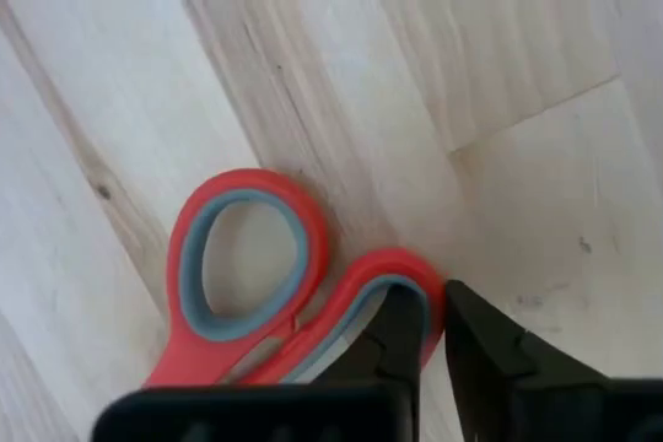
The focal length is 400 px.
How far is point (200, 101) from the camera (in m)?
0.087
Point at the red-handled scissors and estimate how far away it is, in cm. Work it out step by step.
Pixel: (210, 341)
Endpoints: (167, 278), (436, 272)
Size in the image = sqrt((436 - 167)^2 + (278 - 272)^2) = 269 px
Real size: about 6.0 cm
Distance from the camera = focal length * real size / size in the image = 400 * 6.0 / 269 = 8.9 cm
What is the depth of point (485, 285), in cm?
8.7
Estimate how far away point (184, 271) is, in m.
0.088
